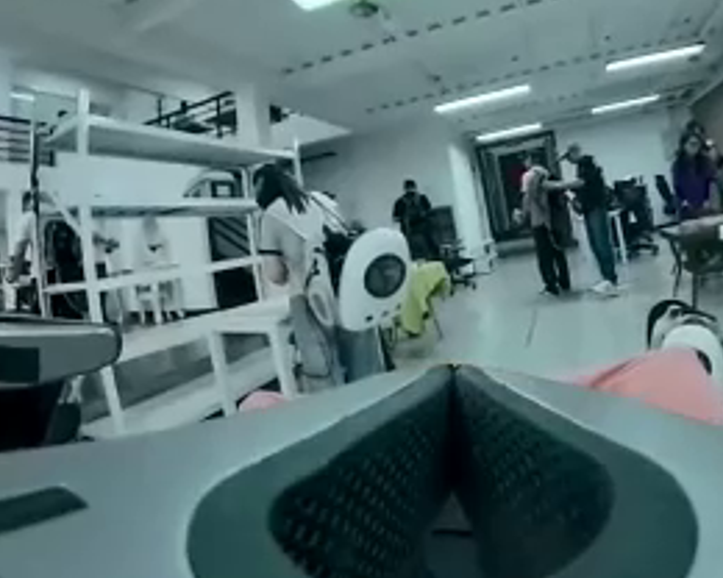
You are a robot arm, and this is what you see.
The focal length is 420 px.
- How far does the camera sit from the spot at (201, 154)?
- 313 cm
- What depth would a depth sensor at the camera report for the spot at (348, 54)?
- 388 cm
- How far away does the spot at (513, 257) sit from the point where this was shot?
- 587 cm
